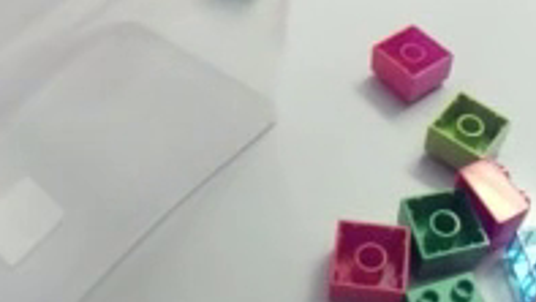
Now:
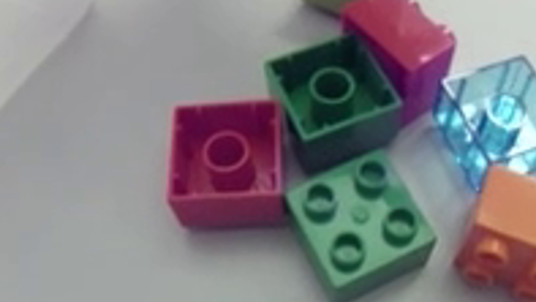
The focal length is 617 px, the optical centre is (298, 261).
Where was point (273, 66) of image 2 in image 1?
[408, 202]
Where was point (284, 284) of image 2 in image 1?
out of view
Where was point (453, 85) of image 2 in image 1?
[523, 235]
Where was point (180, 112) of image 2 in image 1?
[342, 224]
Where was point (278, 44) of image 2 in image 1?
[408, 181]
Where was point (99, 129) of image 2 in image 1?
[272, 220]
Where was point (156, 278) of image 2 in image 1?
out of view
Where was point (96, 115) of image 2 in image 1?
[270, 209]
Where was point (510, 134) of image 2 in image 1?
out of view
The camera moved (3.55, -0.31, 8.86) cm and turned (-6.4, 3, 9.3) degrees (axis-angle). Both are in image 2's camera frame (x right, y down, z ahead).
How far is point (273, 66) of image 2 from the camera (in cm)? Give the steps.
Match in image 1: (408, 202)
Lens distortion: too large to triangulate
Estimated depth ~ 18.3 cm
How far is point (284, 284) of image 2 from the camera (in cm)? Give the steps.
Match in image 1: out of view, so can't triangulate
Estimated depth ~ 18.1 cm
